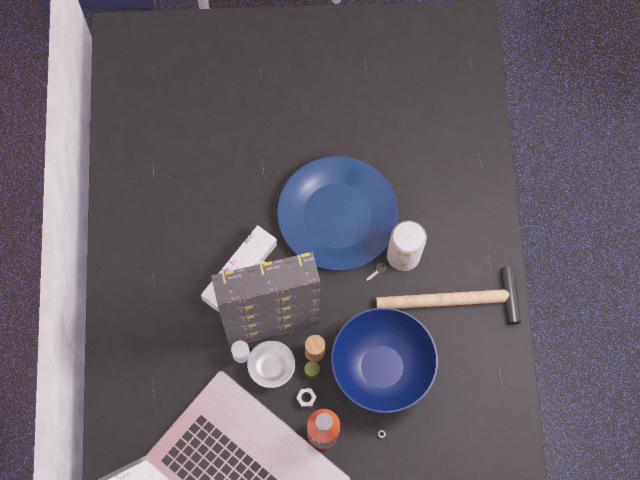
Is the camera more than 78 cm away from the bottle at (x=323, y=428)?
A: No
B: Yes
B
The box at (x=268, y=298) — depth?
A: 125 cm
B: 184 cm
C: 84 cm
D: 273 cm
B
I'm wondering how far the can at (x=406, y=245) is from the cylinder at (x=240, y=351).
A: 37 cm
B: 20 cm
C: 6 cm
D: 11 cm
A
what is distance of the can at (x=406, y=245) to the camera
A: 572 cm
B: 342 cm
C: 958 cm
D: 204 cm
D
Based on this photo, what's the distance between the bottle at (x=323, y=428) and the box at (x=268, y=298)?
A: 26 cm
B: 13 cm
A
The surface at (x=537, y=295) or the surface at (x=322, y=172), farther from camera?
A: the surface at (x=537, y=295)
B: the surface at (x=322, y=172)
A
